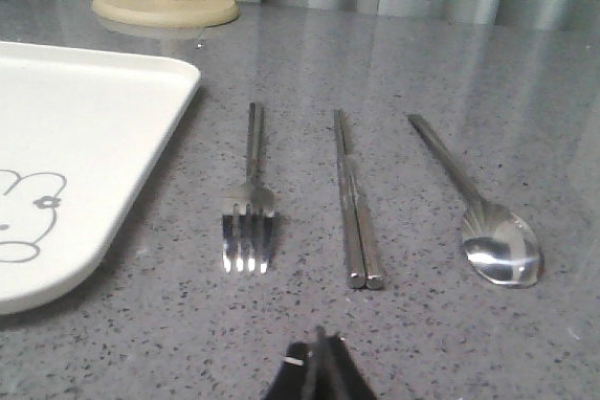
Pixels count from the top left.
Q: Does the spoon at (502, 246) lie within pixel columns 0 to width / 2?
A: No
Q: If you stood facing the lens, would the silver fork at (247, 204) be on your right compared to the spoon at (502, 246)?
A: Yes
